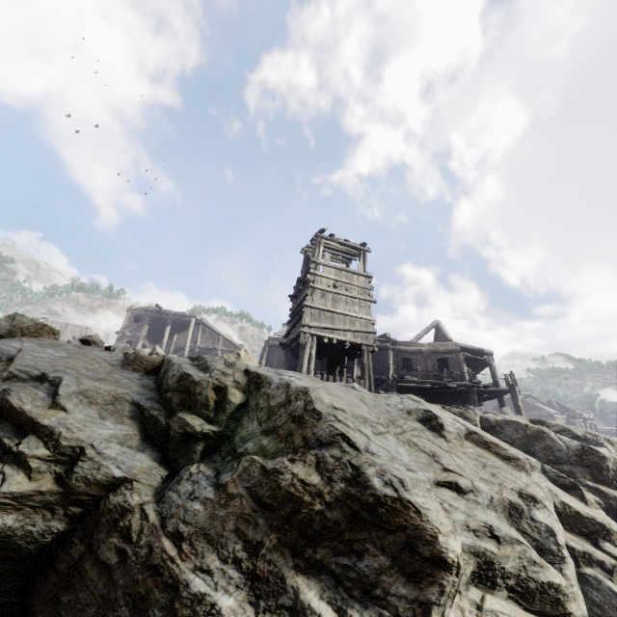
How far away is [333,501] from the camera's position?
3.42m

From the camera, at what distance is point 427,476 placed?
459 centimetres

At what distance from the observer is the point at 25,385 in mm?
4855

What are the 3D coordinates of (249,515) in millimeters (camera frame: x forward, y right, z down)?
(3572, -687, 2395)

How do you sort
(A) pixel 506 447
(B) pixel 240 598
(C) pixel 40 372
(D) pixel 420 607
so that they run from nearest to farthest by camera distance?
1. (D) pixel 420 607
2. (B) pixel 240 598
3. (C) pixel 40 372
4. (A) pixel 506 447

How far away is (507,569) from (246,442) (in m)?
3.82

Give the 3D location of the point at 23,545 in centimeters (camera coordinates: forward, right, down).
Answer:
(383, -354, 294)

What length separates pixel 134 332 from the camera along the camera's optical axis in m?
30.6

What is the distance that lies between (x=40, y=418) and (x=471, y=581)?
6.15 metres

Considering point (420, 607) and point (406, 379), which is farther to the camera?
point (406, 379)

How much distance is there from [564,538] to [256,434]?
530 centimetres

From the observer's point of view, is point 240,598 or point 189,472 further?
point 189,472

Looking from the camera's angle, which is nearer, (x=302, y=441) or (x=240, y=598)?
(x=240, y=598)

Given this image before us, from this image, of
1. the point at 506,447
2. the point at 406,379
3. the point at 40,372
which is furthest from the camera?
the point at 406,379

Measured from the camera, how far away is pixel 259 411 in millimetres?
4754

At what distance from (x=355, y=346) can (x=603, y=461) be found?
1016 centimetres

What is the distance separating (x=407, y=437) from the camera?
541 cm

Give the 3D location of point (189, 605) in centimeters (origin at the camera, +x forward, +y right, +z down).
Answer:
(310, -120, 299)

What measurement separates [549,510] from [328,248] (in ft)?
47.0

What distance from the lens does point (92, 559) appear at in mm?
3777

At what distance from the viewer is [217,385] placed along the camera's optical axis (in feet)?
16.9

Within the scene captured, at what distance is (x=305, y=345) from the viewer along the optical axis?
13.7m

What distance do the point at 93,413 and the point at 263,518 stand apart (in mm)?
3218
